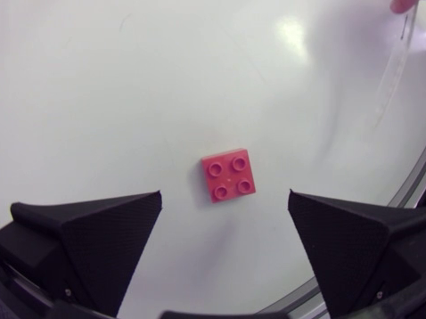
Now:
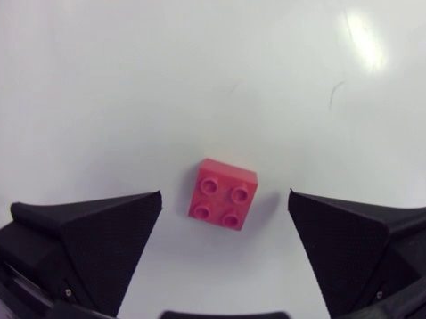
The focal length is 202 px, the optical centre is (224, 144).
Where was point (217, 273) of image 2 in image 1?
[62, 182]
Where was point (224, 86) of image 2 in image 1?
[65, 41]
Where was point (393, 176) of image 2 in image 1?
[193, 70]
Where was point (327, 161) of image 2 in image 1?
[117, 66]
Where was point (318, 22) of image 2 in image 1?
out of view
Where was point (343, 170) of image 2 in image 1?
[131, 70]
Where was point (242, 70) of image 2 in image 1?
[75, 30]
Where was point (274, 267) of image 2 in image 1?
[97, 172]
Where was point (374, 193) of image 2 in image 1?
[171, 87]
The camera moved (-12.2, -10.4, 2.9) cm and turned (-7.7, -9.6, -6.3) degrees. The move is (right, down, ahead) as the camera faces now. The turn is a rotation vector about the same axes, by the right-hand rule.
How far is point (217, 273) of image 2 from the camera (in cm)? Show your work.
Match in image 1: (62, 182)
Lens distortion: too large to triangulate
Estimated depth ~ 13.8 cm
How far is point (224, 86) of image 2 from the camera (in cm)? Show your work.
Match in image 1: (65, 41)
Lens distortion: too large to triangulate
Estimated depth ~ 11.4 cm
